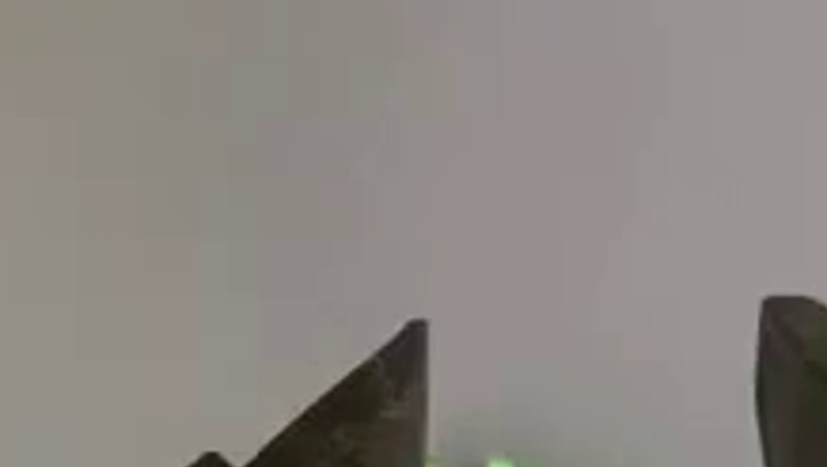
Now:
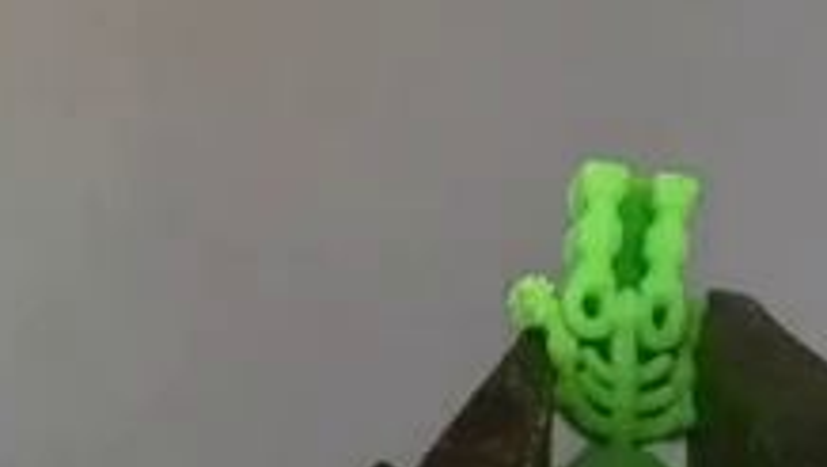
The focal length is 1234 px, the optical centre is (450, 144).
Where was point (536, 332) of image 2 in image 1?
on the gripper
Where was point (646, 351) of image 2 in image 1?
on the gripper
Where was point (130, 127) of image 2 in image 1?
out of view
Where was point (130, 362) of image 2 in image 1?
out of view
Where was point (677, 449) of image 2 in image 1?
on the gripper
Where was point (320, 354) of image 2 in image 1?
out of view
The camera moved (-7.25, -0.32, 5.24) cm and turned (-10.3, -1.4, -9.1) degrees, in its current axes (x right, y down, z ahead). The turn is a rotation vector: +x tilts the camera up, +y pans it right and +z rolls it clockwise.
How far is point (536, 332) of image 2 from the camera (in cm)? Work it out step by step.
In image 1: it moves with the camera, so can't triangulate
Depth ≈ 9.7 cm
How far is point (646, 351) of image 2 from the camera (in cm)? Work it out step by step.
In image 1: it moves with the camera, so can't triangulate
Depth ≈ 9.5 cm
